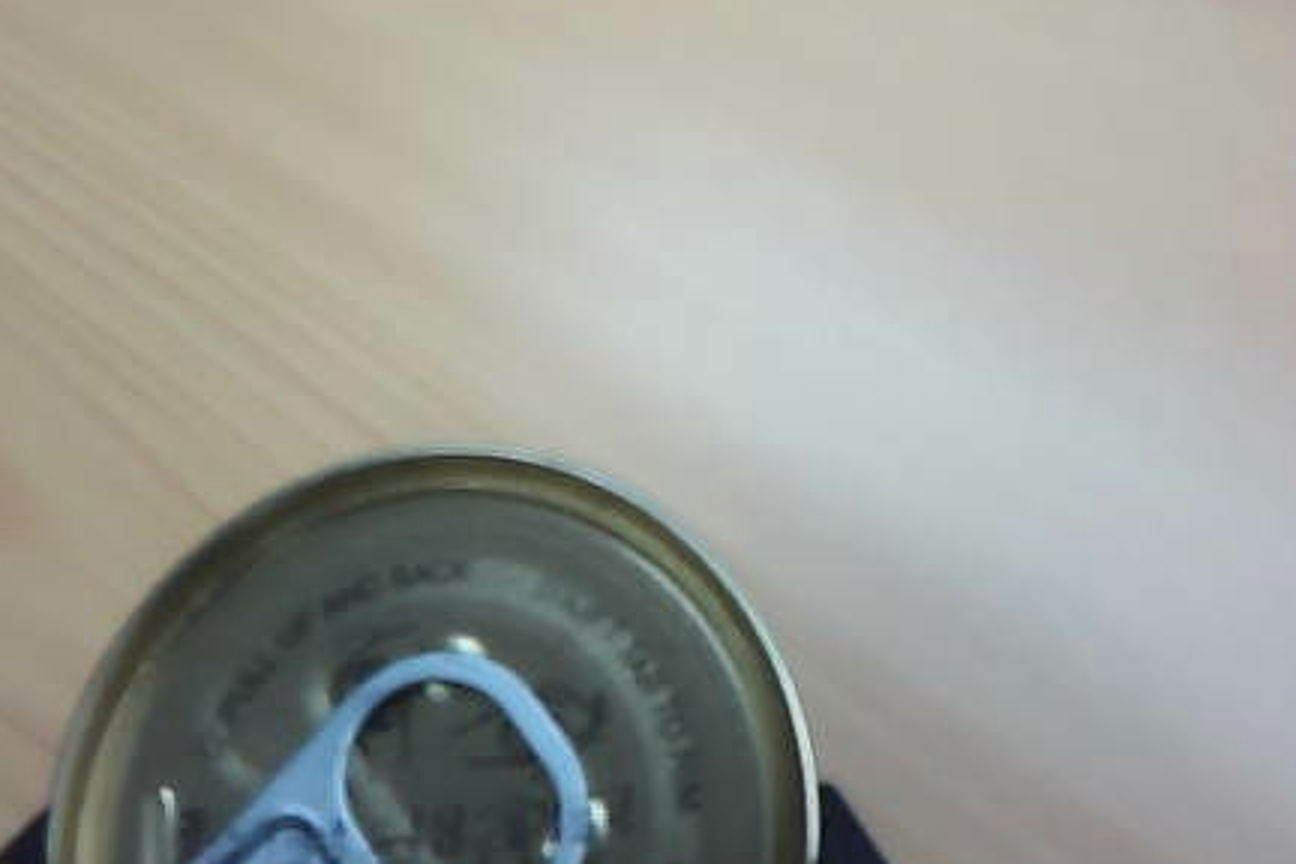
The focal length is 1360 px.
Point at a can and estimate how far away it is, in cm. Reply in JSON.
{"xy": [628, 691], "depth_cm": 9.8}
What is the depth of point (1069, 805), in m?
0.17
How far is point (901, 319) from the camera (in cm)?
21.1
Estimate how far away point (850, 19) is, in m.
0.24
